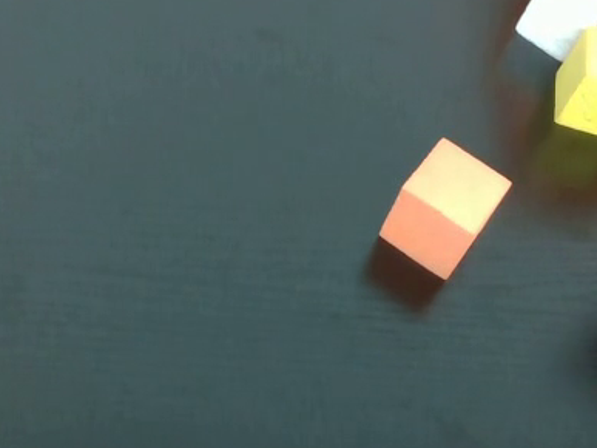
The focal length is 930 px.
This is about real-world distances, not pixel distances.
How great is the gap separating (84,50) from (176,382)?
17.8 cm

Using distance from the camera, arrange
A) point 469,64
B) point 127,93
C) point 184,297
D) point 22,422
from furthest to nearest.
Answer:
1. point 469,64
2. point 127,93
3. point 184,297
4. point 22,422

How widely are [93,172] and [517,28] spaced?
0.256 metres

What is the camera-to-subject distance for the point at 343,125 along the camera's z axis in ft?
1.502

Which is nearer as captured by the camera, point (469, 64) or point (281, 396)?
point (281, 396)

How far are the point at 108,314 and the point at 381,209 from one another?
0.136 m

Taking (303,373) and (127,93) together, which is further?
(127,93)

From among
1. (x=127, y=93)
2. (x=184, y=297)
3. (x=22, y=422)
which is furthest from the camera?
(x=127, y=93)

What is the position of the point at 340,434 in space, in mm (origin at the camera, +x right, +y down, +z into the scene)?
(16, 83, 361)

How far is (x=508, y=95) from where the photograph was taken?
0.495 m

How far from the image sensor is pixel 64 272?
1.244 feet

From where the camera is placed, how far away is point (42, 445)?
33.6 cm

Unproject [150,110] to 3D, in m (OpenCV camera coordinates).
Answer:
(-0.068, -0.052, 0.439)

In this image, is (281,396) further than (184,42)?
No

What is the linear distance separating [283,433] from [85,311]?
9.2 cm

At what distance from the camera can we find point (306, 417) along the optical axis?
362 millimetres

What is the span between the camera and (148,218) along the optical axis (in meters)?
0.403

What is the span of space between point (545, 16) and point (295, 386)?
264 mm

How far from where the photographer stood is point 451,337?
0.398 metres

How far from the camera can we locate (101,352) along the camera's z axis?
362mm

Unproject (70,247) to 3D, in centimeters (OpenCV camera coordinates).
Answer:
(-9.4, 1.0, 38.7)

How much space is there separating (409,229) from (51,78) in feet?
0.585

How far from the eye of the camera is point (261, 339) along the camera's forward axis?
0.379 meters
